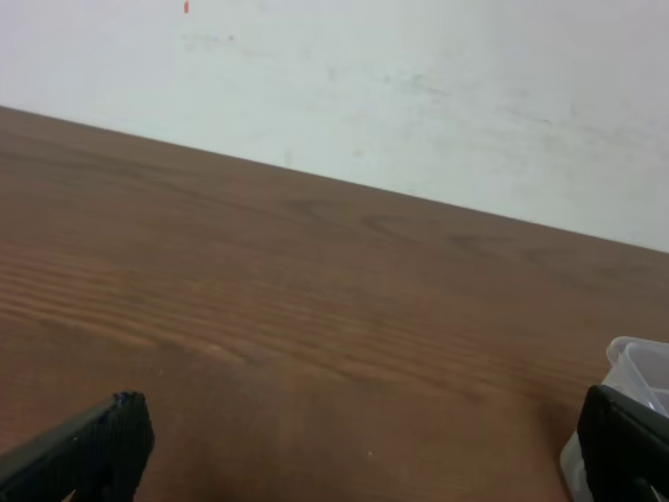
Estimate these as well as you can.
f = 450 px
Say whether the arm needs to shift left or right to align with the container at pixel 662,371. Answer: right
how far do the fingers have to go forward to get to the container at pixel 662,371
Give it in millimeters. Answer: 147 millimeters
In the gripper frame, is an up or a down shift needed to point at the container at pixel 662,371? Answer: down
